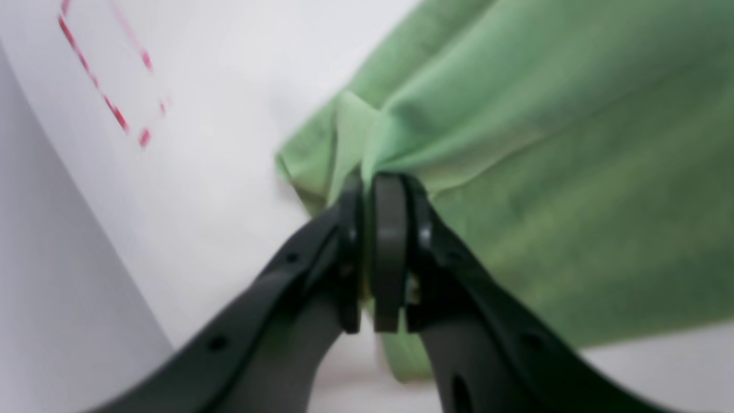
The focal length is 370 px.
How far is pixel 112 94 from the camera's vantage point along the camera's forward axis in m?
0.344

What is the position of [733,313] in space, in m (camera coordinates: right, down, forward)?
(0.144, 0.042, 0.134)

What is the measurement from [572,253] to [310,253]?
0.124 metres

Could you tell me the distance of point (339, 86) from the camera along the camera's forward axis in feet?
0.737

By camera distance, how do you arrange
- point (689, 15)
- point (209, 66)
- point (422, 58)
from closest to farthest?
1. point (689, 15)
2. point (422, 58)
3. point (209, 66)

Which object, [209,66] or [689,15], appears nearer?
[689,15]

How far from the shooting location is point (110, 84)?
13.44 inches

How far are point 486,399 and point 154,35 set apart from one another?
34.3cm

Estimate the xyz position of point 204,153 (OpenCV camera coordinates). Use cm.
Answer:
(-13.0, -4.2, 30.0)

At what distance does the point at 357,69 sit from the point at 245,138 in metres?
0.109

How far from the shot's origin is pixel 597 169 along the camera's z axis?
144 mm

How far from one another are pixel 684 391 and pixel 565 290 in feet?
0.220

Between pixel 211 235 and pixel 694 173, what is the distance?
323 mm

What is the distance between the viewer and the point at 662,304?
148 millimetres

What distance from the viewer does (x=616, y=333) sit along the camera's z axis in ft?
0.519

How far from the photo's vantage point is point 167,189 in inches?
13.29

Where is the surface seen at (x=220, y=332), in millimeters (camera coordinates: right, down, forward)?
(-26, 22, 65)

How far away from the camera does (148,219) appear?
36.5 centimetres

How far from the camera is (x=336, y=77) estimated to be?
8.88 inches

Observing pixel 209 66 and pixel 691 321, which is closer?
pixel 691 321

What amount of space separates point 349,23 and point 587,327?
7.87 inches

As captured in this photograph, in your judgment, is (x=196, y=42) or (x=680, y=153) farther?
(x=196, y=42)

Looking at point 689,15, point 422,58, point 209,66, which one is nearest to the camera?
point 689,15
